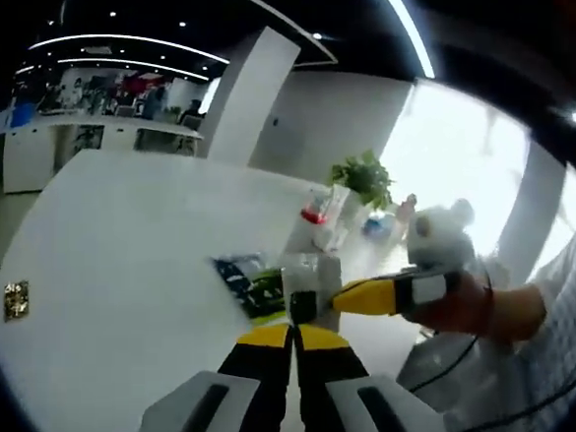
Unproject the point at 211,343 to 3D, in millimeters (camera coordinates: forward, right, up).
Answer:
(199, -92, -148)

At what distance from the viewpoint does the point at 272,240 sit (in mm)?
497

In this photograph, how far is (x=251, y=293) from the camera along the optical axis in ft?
1.00

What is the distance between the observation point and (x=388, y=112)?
84.20 inches

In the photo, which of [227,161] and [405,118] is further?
[227,161]

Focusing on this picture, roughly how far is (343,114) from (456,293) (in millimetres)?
2894

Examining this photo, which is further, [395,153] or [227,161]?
[227,161]

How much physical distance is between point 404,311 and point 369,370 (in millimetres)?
178

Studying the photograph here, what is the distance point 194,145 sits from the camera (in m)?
2.56

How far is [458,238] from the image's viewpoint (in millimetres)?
165

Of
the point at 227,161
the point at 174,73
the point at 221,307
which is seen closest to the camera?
the point at 221,307

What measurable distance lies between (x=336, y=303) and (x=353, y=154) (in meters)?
2.62

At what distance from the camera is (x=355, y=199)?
1072 mm

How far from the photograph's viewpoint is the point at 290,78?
3.27m

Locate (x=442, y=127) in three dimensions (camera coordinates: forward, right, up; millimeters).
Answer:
(1724, 1720, 1045)

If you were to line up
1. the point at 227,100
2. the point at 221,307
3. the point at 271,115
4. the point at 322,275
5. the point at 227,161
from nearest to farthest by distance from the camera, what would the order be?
the point at 322,275 < the point at 221,307 < the point at 227,100 < the point at 227,161 < the point at 271,115

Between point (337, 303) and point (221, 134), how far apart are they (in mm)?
2796

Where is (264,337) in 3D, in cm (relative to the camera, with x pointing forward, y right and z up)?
(8.5, -1.1, -5.6)

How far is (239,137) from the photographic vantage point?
2706 mm

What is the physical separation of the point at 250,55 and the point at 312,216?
109.62 inches

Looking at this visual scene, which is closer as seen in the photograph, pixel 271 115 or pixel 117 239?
pixel 117 239

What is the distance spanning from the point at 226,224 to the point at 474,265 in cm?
48.1

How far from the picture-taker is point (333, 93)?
2.68 m
